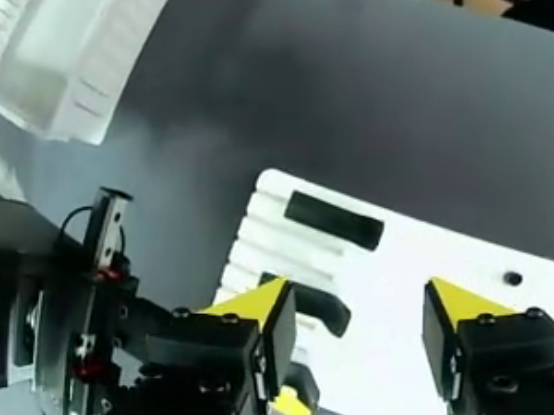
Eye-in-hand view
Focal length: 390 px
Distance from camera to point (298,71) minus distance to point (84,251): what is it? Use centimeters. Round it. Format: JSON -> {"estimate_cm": 16}
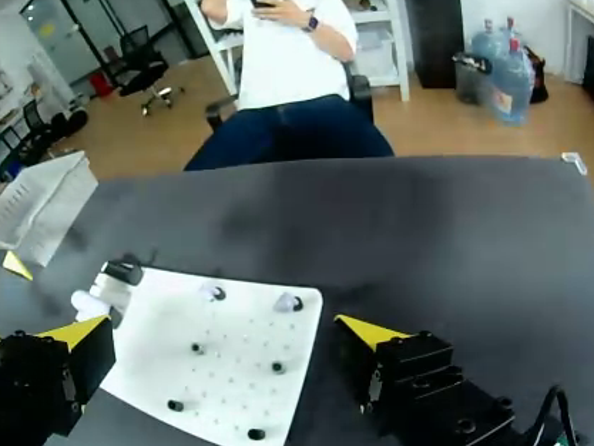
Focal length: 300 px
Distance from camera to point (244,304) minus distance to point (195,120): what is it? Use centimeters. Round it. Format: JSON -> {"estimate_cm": -200}
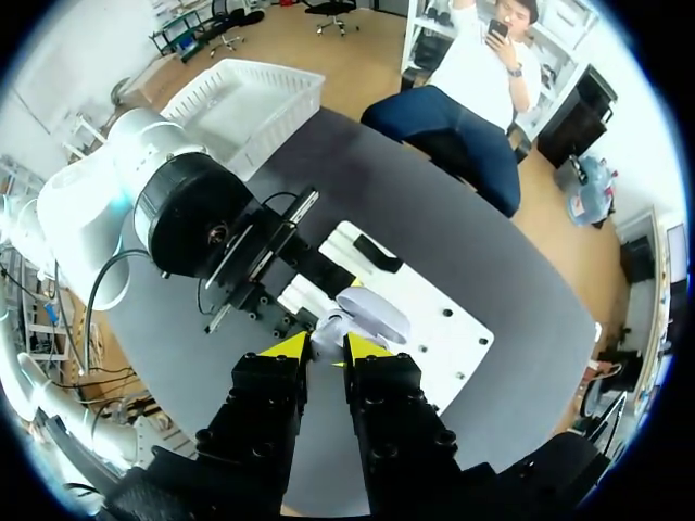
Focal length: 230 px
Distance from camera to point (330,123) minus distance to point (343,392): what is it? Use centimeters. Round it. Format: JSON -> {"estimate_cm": 11}
